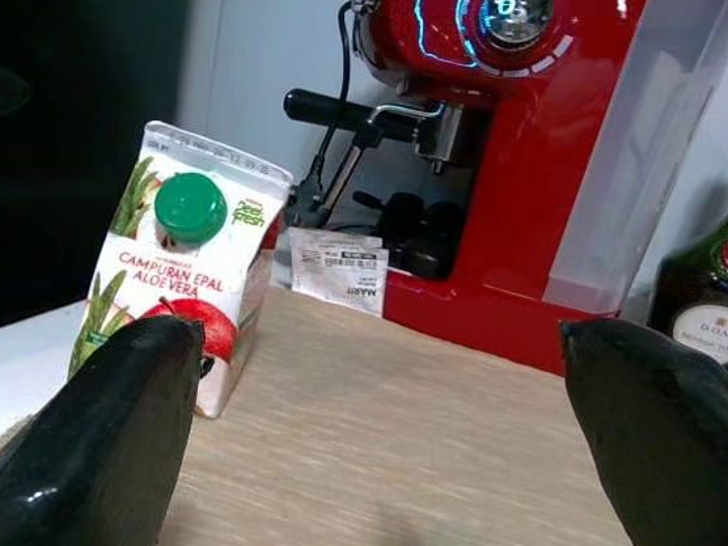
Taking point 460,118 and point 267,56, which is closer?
point 460,118

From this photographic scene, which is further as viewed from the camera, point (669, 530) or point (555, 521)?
point (555, 521)

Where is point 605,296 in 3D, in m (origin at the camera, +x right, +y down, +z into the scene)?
(0.173, 0.017, 0.387)

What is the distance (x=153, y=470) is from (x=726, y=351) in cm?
51.6

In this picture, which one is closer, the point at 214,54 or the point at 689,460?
the point at 689,460

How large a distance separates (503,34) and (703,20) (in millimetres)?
121

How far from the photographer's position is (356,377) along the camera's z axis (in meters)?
0.31

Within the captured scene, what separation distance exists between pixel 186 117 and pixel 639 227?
52.7 centimetres

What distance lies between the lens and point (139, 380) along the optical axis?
7.0 centimetres

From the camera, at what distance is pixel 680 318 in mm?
473

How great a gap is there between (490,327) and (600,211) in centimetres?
11.1

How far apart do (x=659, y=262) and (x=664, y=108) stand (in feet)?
0.85

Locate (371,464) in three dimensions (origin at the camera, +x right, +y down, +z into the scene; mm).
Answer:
(3, 85, 232)

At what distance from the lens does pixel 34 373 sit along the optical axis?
23.4cm

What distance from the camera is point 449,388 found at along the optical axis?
32.9 cm

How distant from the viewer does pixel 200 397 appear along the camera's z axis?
22.7cm

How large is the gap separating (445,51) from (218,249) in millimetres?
230

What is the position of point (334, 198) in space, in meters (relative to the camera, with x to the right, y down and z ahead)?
(-0.025, -0.060, 0.428)

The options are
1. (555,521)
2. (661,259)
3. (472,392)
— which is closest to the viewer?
(555,521)

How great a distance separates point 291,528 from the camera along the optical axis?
7.22 inches

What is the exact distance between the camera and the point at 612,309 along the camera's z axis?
1.305ft

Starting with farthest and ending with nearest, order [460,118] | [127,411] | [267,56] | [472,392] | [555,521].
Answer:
1. [267,56]
2. [460,118]
3. [472,392]
4. [555,521]
5. [127,411]

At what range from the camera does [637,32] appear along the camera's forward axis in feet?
1.11
